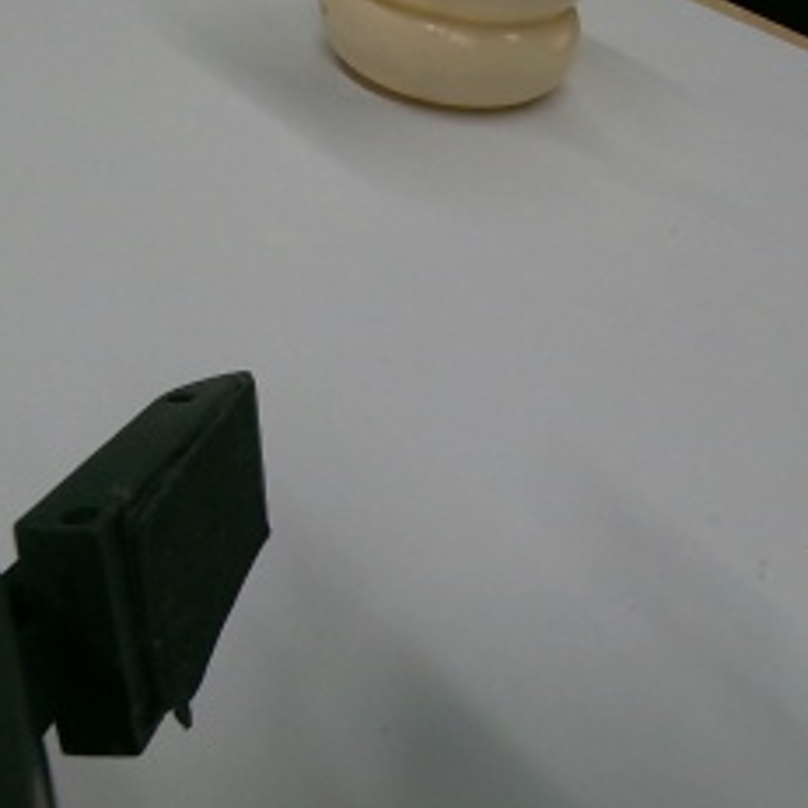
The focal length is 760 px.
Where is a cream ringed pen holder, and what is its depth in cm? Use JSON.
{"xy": [459, 36], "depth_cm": 26.2}
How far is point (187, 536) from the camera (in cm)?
7.7
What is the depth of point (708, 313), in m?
0.225
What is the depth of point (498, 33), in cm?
26.5
